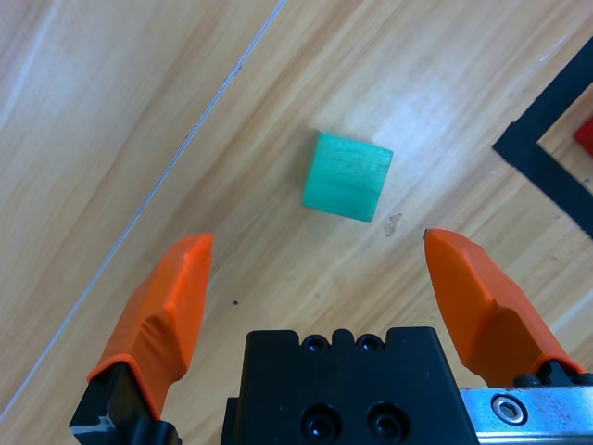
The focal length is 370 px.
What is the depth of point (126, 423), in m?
0.08
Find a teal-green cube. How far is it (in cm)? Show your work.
Pixel: (348, 167)
Edges: (337, 214), (356, 141)
Apparent size = √((356 − 337)² + (214 − 141)²) = 75 px
Physical size ≈ 4.0 cm
Distance = focal length × physical size / apparent size = 370 × 4.0 / 75 = 19.7 cm
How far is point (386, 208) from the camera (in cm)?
24.1
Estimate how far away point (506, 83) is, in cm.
21.9
